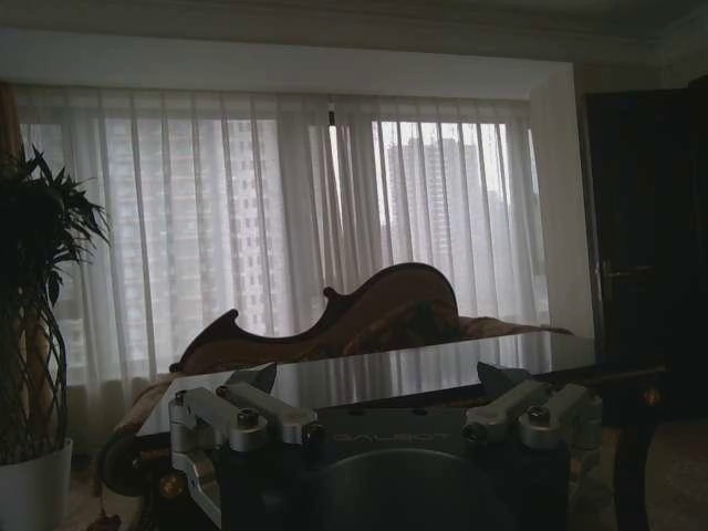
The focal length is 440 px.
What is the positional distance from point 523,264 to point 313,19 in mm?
2460

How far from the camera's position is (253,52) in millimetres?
2281

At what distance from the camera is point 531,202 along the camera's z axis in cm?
364.5

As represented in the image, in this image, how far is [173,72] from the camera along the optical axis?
8.208ft

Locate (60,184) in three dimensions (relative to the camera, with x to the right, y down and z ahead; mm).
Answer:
(-1461, -426, 2134)

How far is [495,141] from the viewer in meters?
3.570

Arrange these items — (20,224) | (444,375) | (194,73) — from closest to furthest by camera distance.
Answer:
1. (444,375)
2. (20,224)
3. (194,73)

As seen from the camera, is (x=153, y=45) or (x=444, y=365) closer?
(x=444, y=365)

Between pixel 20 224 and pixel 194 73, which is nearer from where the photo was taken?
pixel 20 224

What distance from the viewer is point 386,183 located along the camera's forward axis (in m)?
3.307

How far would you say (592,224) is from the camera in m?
2.612

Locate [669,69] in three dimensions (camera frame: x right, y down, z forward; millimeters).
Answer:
(2031, -1308, 2816)

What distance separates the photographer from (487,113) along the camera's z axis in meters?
3.554

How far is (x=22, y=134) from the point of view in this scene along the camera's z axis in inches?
104.31

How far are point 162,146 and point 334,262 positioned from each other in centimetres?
139.0

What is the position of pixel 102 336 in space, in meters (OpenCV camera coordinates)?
(-1.620, 0.422, 2.762)

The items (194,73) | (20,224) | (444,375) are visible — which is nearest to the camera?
(444,375)

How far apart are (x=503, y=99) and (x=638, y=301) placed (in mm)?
1914

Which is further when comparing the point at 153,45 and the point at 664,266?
the point at 664,266

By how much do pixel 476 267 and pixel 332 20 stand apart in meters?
2.077

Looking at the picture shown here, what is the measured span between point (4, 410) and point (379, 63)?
268.9 centimetres

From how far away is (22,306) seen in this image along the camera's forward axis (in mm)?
2106

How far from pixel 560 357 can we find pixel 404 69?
7.048 ft
